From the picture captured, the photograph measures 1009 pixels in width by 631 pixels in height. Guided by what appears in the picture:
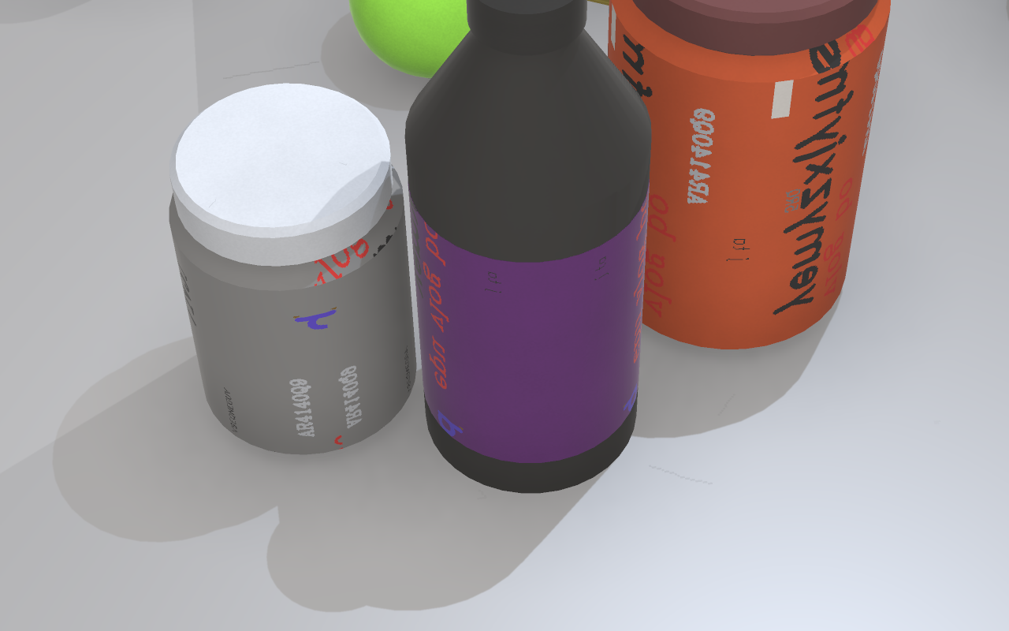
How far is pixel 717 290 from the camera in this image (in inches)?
23.45

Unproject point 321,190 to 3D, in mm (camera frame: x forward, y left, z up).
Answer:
(533, 50, 34)

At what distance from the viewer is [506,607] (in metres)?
0.561

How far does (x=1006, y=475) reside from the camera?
1.931 ft

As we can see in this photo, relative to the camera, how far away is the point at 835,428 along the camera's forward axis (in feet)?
1.973

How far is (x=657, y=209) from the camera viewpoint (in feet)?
1.909

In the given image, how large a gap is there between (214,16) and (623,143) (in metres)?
0.277

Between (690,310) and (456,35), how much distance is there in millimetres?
139

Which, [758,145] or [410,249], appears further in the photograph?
[410,249]

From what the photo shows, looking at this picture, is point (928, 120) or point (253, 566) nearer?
point (253, 566)

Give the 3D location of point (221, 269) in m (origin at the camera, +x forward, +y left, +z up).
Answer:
(0.538, 0.077, 0.013)

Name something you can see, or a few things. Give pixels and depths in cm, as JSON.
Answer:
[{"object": "bottle", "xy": [529, 247], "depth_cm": 50.7}]

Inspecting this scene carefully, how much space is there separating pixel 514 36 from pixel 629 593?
17.4 centimetres

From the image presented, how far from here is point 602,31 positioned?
726 mm

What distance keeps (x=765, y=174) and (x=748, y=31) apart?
51mm

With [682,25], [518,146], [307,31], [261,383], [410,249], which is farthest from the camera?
[307,31]

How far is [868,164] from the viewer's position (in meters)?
0.677

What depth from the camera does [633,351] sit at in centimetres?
56.7
